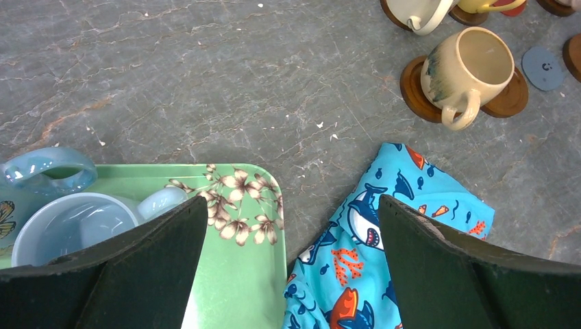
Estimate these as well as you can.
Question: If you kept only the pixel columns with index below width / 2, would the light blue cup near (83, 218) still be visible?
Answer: Yes.

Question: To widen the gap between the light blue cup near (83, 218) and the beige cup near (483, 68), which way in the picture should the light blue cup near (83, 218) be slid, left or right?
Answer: Left.

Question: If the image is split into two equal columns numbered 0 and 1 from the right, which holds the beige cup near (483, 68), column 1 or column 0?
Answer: Column 0.

